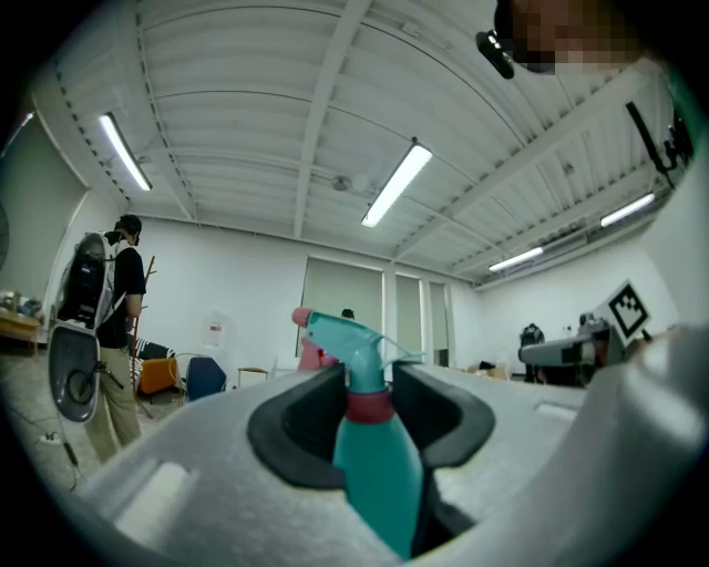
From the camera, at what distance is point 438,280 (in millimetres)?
3864

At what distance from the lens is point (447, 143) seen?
48.33 inches

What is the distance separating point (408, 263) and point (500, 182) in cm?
214.7

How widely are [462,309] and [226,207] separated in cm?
538.3

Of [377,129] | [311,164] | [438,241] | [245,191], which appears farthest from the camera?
[438,241]

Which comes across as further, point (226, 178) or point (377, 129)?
point (226, 178)

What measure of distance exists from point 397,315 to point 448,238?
1.704 metres

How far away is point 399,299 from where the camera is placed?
129.60 inches

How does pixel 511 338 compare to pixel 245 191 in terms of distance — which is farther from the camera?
pixel 511 338

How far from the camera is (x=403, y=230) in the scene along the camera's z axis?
2656 millimetres

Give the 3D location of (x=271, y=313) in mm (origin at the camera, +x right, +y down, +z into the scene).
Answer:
(-1315, 491, 2274)

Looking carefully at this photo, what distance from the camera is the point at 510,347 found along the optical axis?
3260 mm

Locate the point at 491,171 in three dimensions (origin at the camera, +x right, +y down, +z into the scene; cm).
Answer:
(146.8, -124.3, 140.6)

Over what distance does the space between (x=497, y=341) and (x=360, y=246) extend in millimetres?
4339

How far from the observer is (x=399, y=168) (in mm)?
1278

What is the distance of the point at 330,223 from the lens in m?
2.499

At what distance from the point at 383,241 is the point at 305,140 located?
6.976 feet

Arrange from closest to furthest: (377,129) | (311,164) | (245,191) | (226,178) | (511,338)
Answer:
(377,129)
(311,164)
(226,178)
(245,191)
(511,338)

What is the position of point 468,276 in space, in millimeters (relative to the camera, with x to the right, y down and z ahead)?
(2799, -116, 3973)

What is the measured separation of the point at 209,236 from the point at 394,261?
3412 mm

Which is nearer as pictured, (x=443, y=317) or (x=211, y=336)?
(x=211, y=336)

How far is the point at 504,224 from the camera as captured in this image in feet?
7.246

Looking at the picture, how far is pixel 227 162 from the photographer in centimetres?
133.5
